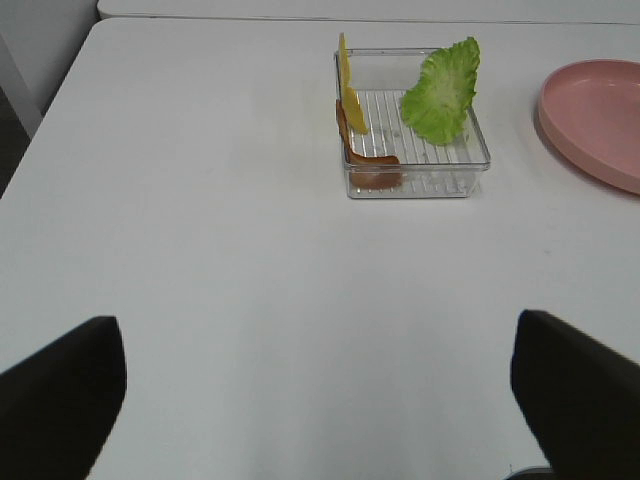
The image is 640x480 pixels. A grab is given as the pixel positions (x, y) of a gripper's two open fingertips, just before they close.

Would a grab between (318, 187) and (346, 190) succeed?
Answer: No

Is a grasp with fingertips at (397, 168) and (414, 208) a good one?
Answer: Yes

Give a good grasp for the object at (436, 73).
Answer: [[328, 133], [353, 136]]

